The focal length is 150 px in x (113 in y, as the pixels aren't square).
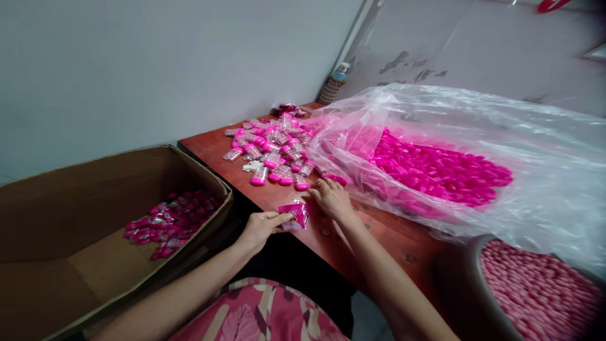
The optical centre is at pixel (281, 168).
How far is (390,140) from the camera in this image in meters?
0.507

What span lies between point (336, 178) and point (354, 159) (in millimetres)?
108

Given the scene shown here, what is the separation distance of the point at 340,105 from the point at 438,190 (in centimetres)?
41.6

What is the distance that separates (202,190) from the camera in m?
0.727

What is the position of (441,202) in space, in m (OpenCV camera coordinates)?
(0.351, 0.098, 0.323)

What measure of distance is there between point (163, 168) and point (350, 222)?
624 millimetres

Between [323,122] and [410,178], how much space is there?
1.089ft

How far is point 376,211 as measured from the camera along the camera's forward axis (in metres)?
0.417

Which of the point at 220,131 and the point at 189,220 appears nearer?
the point at 220,131

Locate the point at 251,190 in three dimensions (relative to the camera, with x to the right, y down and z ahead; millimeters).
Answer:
(-81, 76, 394)

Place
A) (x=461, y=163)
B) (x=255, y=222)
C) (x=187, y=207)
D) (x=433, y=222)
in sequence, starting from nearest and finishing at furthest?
(x=255, y=222) < (x=433, y=222) < (x=461, y=163) < (x=187, y=207)

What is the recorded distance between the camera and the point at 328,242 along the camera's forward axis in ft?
1.096

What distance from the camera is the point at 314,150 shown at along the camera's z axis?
0.444m

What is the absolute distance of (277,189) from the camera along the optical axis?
420 millimetres

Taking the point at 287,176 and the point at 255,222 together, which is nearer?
the point at 255,222

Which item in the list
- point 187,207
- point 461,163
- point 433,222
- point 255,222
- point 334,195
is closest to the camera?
point 255,222

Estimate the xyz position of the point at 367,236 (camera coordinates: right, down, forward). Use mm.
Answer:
(161, 167, 274)

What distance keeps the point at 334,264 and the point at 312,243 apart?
6.5 centimetres

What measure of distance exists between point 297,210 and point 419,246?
0.342 m

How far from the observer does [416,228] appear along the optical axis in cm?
40.3

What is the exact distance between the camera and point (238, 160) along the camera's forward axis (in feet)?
1.522

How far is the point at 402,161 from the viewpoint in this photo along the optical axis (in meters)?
0.432

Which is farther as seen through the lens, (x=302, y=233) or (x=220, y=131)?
(x=220, y=131)
